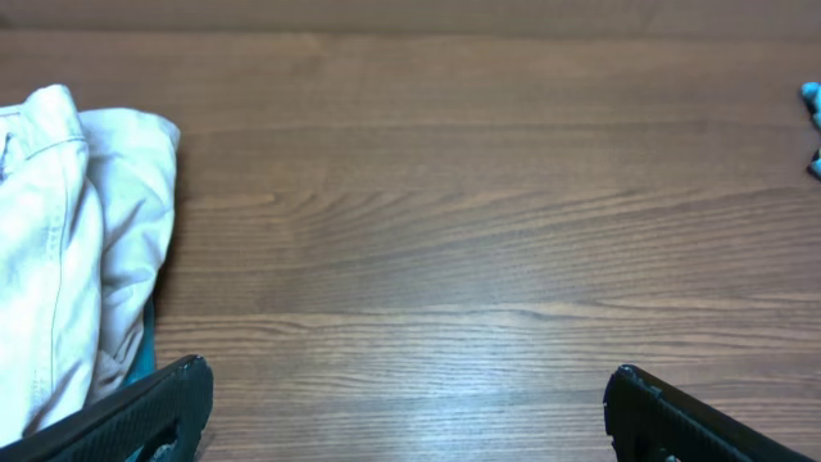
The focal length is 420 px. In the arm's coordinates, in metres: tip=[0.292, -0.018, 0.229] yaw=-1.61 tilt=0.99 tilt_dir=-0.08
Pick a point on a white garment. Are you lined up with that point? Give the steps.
White garment: pixel (86, 162)
Going straight down, the gripper lands at: (389, 447)
Offset right in the picture ~ -0.225 m
Offset up in the picture ~ 0.174 m
Picture right, in the arm's axes = (cos(yaw), sin(yaw)) = (cos(-1.61), sin(-1.61)) = (-0.039, -0.999)
Picture up, in the arm's axes = (-sin(yaw), cos(yaw)) = (0.999, -0.039)
Move = offset right * picture right + offset up * picture up = -0.225 * (-0.039, -0.999) + 0.174 * (0.999, -0.039) = (0.183, 0.218) m
Target = tip + move = (0.292, -0.018) + (0.183, 0.218) = (0.475, 0.200) m
Length of the move = sqrt(0.183**2 + 0.218**2) = 0.285 m
Lined up (within 0.02 m)? 0.285 >= 0.02, so no
